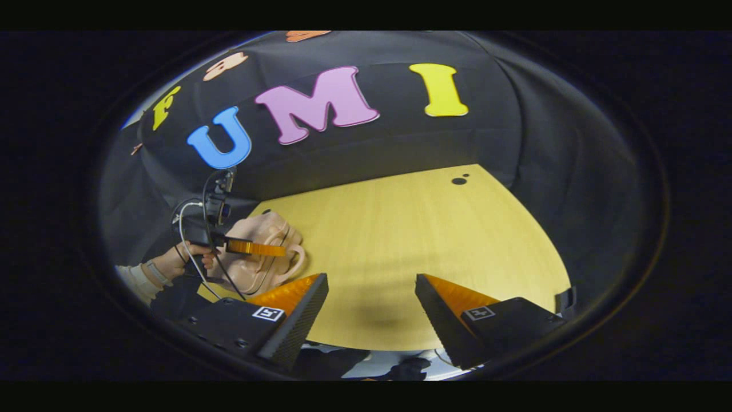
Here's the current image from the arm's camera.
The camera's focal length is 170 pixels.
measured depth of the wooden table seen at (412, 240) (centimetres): 42.6
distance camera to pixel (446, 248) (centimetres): 37.4
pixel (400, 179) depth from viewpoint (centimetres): 67.0
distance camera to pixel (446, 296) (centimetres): 9.6
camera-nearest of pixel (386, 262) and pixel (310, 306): pixel (310, 306)
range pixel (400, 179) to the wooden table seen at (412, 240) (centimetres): 34.5
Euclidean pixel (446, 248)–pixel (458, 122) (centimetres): 52.3
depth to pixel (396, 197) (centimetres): 58.7
